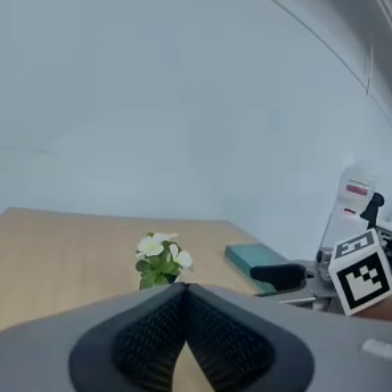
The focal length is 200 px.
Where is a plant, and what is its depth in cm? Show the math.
Location: (161, 261)
Edges: (136, 262), (189, 255)
Apparent size = √((189 - 136)² + (262 - 255)²) = 53 px
Actual size ≈ 9.7 cm
Depth = focal length · actual size / apparent size = 200 · 9.7 / 53 = 36.6 cm
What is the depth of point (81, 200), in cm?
76.6
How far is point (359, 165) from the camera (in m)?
1.443
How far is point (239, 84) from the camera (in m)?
0.918
